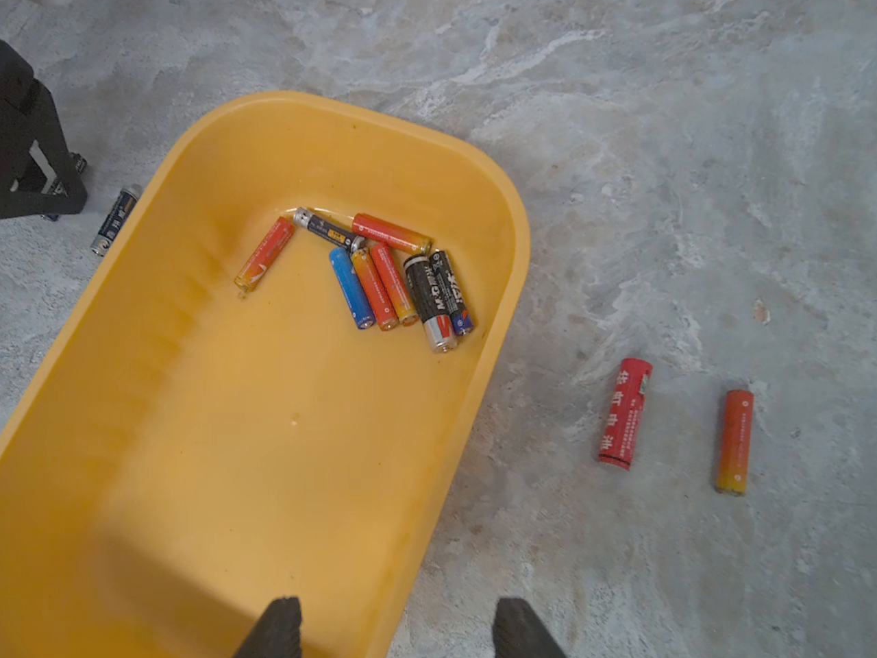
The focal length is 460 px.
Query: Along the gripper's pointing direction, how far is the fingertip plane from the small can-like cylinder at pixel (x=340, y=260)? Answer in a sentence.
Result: The along-axis distance from the fingertips to the small can-like cylinder at pixel (x=340, y=260) works out to 17.9cm.
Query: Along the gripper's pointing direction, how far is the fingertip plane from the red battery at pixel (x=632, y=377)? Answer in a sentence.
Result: The along-axis distance from the fingertips to the red battery at pixel (x=632, y=377) works out to 12.5cm.
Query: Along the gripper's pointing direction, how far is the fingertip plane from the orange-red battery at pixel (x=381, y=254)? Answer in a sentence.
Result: The along-axis distance from the fingertips to the orange-red battery at pixel (x=381, y=254) works out to 17.9cm.
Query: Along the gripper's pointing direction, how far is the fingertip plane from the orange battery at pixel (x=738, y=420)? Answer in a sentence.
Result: The along-axis distance from the fingertips to the orange battery at pixel (x=738, y=420) works out to 11.1cm.
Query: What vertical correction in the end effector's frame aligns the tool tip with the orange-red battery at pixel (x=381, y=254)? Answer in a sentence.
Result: The up/down offset of the orange-red battery at pixel (x=381, y=254) from the tool axis, in gripper coordinates, is 2.3cm up.
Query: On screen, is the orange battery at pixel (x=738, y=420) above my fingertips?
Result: Yes.
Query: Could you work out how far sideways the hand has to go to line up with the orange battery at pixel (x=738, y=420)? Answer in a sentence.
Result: To be in line with the orange battery at pixel (x=738, y=420), the fingertips should slide 15.2cm to the right.
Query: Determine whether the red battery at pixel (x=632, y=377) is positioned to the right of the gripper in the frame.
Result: Yes.
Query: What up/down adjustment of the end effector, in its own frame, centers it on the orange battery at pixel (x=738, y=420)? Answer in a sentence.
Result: The up/down offset of the orange battery at pixel (x=738, y=420) from the tool axis, in the gripper's own frame, is 2.8cm down.
